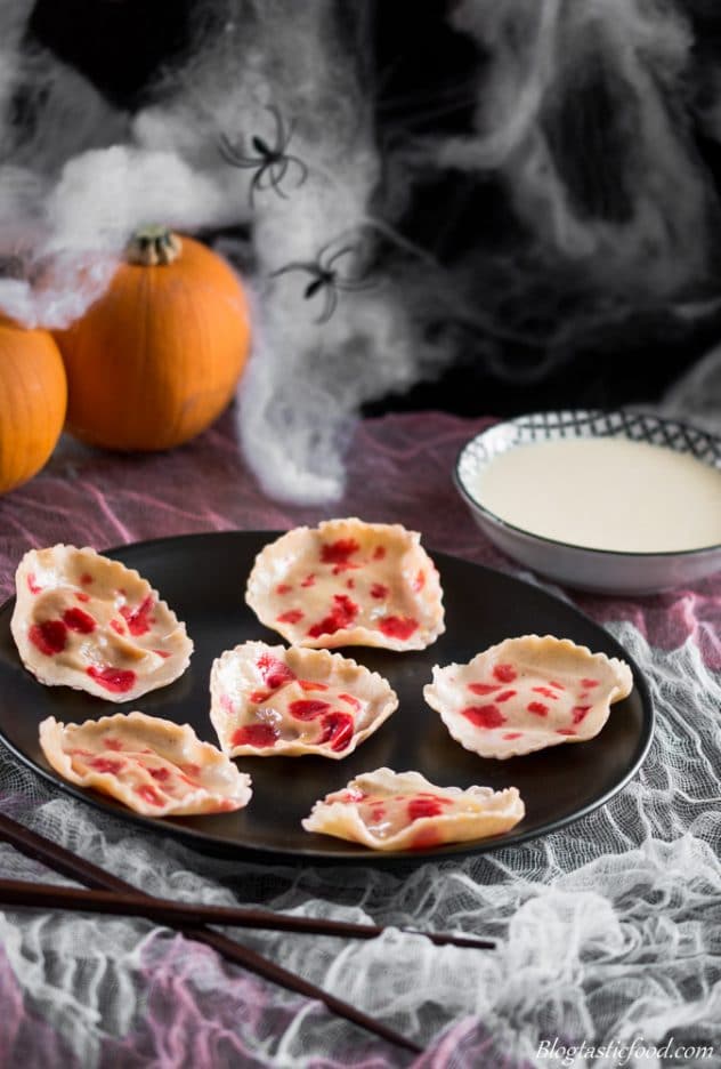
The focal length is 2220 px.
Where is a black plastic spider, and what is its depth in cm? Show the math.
Location: (325, 279)
Opposite edges: (278, 267), (367, 288)
Apparent size = sqrt((367 - 278)**2 + (288 - 267)**2) = 91 px
True size ~ 5.1 cm
Depth = focal length * true size / apparent size = 2220 * 5.1 / 91 = 124.4 cm
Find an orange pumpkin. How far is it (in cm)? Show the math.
Location: (156, 346)
Opposite edges: (106, 447), (207, 248)
Apparent size = sqrt((207 - 106)**2 + (447 - 248)**2) = 223 px
True size ~ 11.4 cm
Depth = focal length * true size / apparent size = 2220 * 11.4 / 223 = 113.5 cm
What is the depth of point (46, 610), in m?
0.947
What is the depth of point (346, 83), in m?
1.192
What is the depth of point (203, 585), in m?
1.004
